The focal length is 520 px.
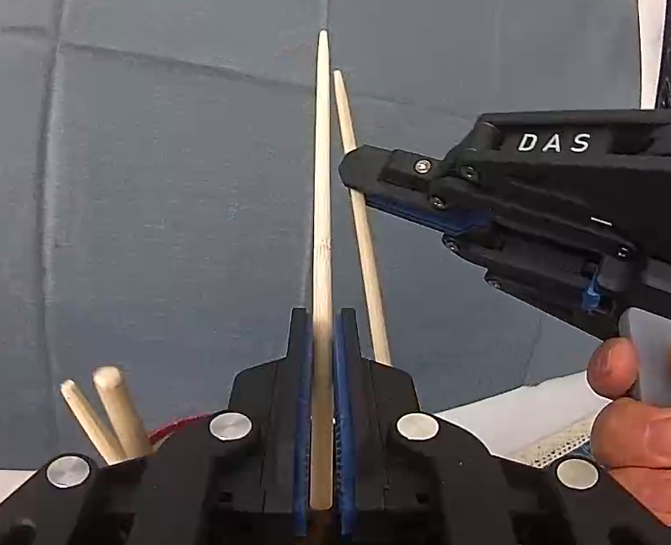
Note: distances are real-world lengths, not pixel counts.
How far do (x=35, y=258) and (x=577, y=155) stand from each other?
1.056 feet

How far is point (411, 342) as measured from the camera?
502mm

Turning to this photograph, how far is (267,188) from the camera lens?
1.270 ft

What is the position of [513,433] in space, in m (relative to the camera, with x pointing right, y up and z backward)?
(0.207, -0.193, -0.567)

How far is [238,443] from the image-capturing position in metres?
0.079

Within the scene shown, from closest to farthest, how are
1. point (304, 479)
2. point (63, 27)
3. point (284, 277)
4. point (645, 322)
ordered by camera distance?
point (304, 479)
point (645, 322)
point (63, 27)
point (284, 277)

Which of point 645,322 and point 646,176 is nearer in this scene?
point 646,176

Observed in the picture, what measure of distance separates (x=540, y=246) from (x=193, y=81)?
274 mm

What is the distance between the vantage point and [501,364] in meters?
0.597

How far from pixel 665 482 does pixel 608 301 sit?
0.202 feet

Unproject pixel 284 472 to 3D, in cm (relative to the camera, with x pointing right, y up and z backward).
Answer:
(-0.8, -3.2, -7.7)

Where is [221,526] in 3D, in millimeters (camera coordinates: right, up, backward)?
(-16, -38, -68)

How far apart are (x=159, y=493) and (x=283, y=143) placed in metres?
0.346

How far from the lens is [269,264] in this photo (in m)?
0.401

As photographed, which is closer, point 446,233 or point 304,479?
point 304,479

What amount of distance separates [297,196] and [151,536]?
0.358m

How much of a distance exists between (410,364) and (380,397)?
0.423m

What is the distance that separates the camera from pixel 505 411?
59.4 cm

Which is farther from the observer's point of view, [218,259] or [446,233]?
[218,259]

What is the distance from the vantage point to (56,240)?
1.021ft

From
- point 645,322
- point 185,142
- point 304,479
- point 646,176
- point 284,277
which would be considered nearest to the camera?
point 304,479

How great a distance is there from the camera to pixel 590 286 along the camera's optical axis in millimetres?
145

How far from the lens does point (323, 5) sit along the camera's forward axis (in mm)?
384
